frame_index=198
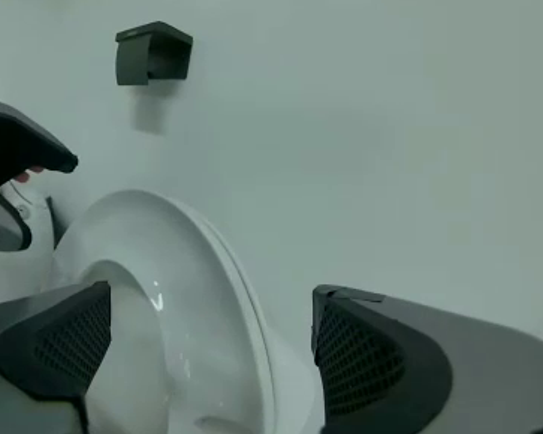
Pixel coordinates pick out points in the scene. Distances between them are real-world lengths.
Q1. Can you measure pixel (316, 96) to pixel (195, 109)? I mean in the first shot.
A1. 25.8 cm

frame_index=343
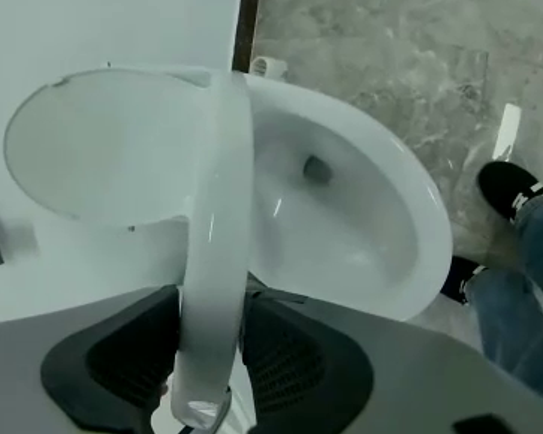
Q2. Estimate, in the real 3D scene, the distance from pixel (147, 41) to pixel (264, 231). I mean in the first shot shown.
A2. 45.1 cm

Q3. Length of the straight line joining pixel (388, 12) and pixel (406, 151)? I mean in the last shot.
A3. 53.4 cm

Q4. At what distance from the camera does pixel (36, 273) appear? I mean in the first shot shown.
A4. 49.4 cm

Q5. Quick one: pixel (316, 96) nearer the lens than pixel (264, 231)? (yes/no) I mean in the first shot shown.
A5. yes

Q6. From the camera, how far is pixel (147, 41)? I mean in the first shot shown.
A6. 31.0 cm

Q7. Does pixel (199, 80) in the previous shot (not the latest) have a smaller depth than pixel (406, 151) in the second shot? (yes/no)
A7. no

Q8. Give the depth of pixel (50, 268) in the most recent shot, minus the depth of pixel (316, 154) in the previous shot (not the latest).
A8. 22.6 cm

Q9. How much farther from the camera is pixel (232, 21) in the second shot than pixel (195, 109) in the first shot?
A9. 25.4 cm

